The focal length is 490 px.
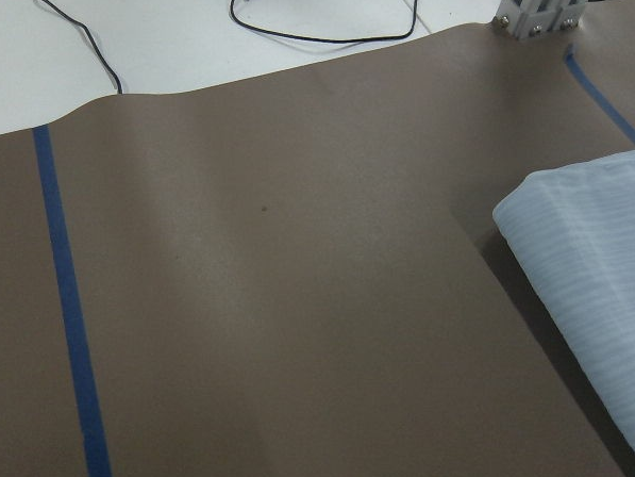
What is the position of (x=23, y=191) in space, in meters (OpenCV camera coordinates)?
(-0.182, -0.029, 0.305)

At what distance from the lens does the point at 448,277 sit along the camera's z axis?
0.296 metres

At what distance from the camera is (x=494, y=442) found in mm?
247

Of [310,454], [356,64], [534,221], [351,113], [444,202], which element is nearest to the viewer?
[310,454]

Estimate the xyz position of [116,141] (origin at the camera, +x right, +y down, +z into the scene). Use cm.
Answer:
(-13.4, -6.5, 33.1)

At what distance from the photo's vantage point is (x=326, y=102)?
364mm

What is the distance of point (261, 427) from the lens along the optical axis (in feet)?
0.798

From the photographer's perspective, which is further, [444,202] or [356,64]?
[356,64]

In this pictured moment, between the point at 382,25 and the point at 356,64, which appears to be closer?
the point at 356,64

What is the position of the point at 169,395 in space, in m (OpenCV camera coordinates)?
(-0.075, 0.079, 0.248)

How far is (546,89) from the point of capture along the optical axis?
388 millimetres

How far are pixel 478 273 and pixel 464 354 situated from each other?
0.054 m

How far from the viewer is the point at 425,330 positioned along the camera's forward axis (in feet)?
0.907

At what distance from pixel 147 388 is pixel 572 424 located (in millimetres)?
220

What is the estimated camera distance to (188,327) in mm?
267

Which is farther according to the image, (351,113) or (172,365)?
(351,113)

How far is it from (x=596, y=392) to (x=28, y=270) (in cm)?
31.8

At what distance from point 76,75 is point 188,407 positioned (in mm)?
412

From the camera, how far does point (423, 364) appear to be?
0.872 feet

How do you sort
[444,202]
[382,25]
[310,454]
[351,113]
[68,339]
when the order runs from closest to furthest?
[310,454]
[68,339]
[444,202]
[351,113]
[382,25]

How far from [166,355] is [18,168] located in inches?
6.42

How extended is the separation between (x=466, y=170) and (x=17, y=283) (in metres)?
0.286

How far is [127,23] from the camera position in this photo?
0.560 m
